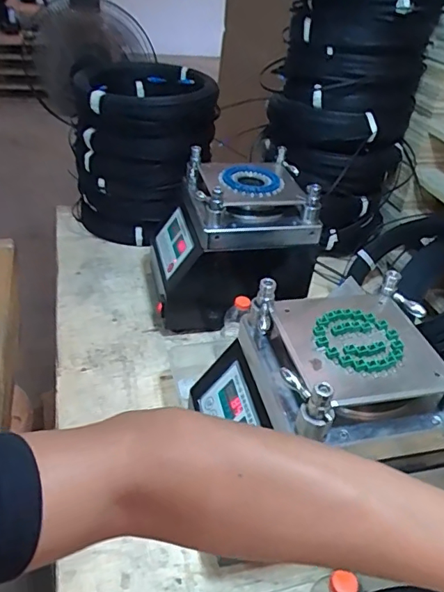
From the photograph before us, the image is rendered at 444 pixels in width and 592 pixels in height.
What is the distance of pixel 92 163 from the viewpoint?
1.081 meters

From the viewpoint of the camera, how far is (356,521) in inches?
10.02

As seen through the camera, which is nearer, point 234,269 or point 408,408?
point 408,408

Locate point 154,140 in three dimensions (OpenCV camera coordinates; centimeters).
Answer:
(-13.6, -31.5, 100.6)

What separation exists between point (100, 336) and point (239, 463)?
0.715m

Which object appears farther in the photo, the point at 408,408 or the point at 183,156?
the point at 183,156

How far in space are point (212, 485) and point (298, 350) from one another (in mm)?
305

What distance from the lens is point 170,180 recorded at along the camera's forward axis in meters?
1.076

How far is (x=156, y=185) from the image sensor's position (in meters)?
1.088

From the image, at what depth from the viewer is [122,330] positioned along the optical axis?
954 mm

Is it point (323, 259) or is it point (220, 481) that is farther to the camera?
point (323, 259)

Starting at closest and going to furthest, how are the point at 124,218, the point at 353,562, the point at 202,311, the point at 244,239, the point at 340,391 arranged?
the point at 353,562, the point at 340,391, the point at 244,239, the point at 202,311, the point at 124,218

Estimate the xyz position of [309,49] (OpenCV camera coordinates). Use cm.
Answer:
(18.2, -51.4, 103.0)

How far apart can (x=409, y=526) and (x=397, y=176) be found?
1.095 metres

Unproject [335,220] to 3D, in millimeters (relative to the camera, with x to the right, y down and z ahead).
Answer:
(288, -190, 1255)

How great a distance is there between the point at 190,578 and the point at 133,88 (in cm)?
102.7

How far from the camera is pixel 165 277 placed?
926 mm

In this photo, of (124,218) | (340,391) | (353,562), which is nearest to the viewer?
(353,562)

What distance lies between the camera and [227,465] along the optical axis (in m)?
0.270

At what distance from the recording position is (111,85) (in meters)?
1.058

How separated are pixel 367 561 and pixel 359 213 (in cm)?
105.6

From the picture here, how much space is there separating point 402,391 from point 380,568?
294mm

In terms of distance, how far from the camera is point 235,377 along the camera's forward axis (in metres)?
0.653
